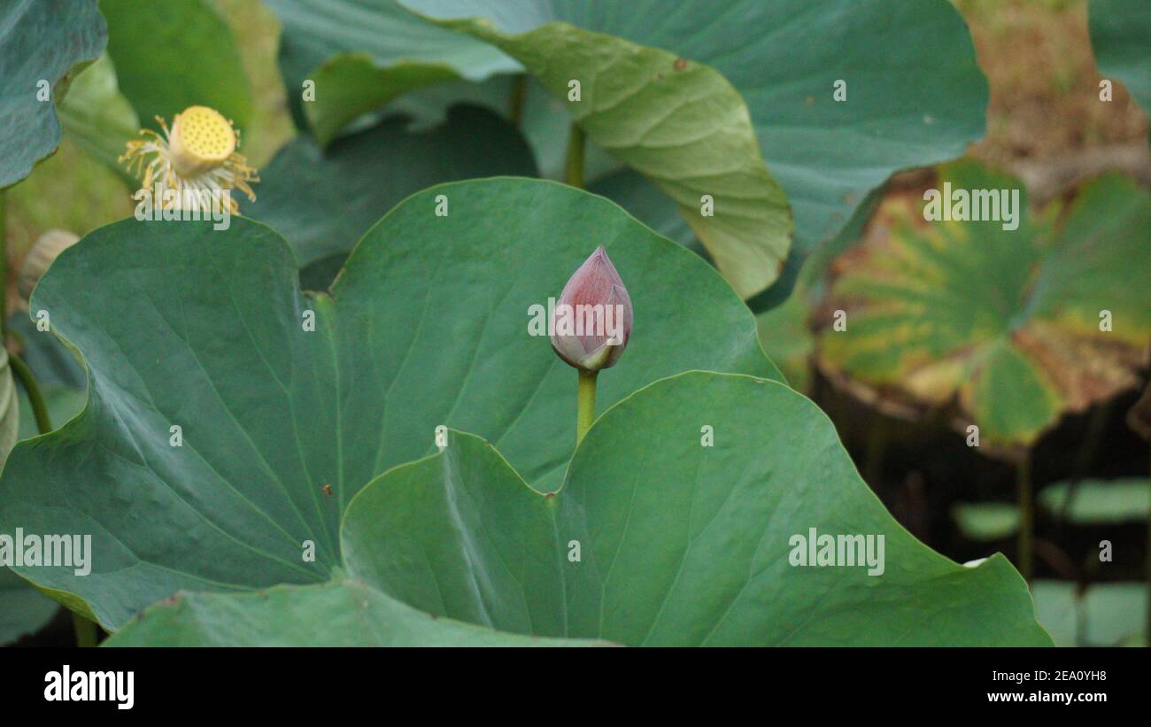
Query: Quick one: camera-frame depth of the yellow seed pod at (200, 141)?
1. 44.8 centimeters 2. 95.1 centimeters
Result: 2
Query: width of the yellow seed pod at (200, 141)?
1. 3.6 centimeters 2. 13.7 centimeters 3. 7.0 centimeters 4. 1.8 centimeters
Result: 1
